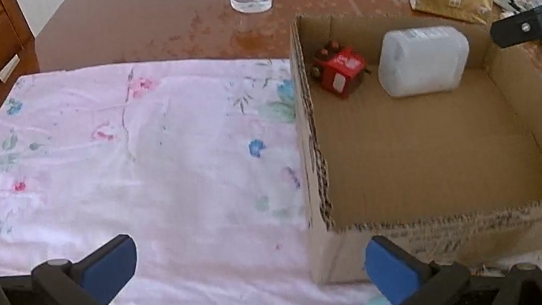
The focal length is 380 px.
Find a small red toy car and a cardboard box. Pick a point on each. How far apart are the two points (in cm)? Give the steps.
Small red toy car: at (339, 68), depth ≈ 33.8 cm
Cardboard box: at (486, 169), depth ≈ 29.2 cm
Difference across the image ≈ 15.9 cm
Depth difference = 33.8 - 29.2 = 4.6 cm
Total distance = √(difference across the image² + depth difference²) = √(15.9² + 4.6²) = 16.6 cm
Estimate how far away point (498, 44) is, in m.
0.20
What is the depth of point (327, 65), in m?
0.34
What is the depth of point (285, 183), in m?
0.30
